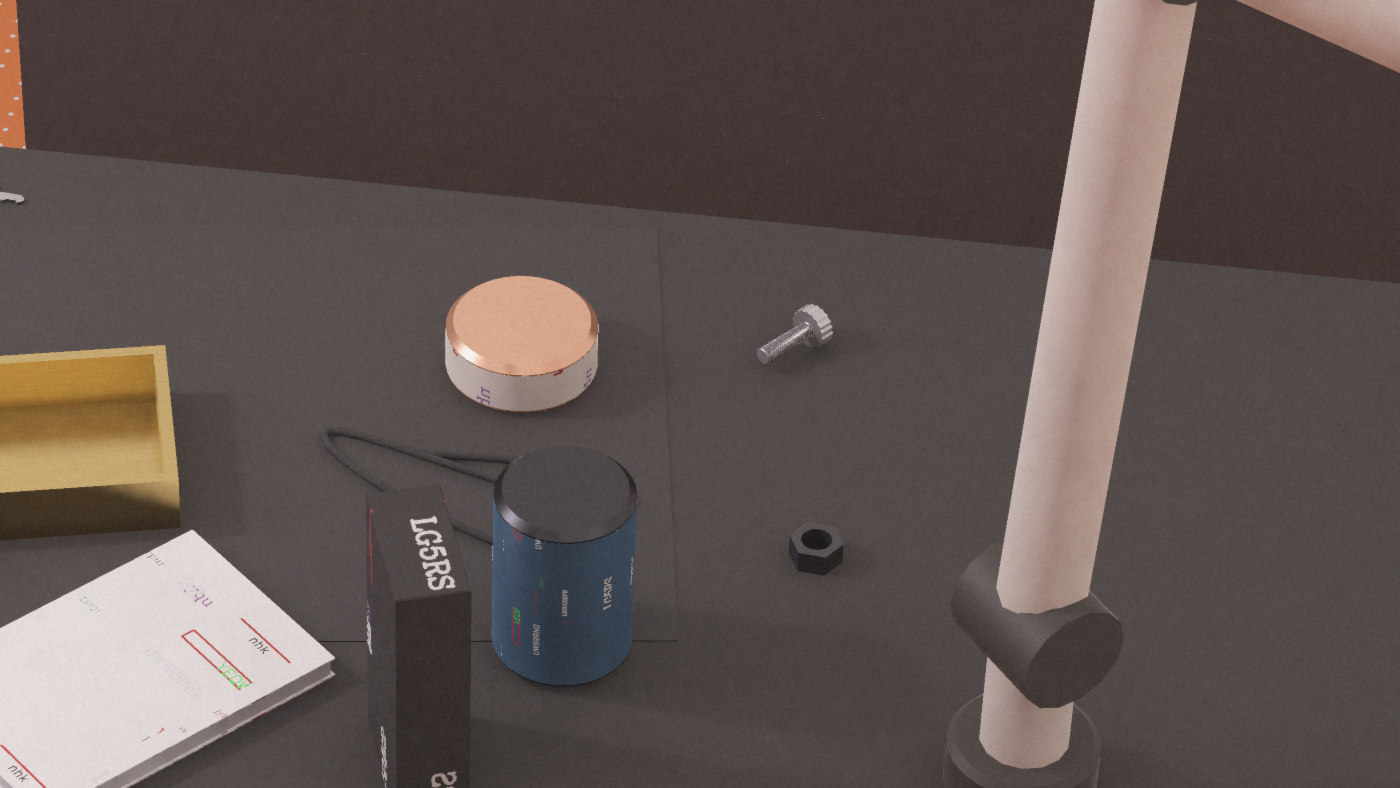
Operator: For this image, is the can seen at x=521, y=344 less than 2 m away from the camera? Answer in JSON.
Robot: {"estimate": false}
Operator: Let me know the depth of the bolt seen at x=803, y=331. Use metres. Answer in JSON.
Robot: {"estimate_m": 2.88}
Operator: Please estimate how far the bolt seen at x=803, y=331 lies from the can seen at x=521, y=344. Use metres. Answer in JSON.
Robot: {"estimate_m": 0.16}
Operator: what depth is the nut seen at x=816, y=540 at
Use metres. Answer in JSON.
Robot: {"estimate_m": 2.76}
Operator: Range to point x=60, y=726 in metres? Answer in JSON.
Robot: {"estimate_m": 2.62}
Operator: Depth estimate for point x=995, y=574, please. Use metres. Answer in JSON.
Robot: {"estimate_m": 2.55}
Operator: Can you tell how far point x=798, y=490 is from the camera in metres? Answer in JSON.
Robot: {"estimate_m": 2.80}
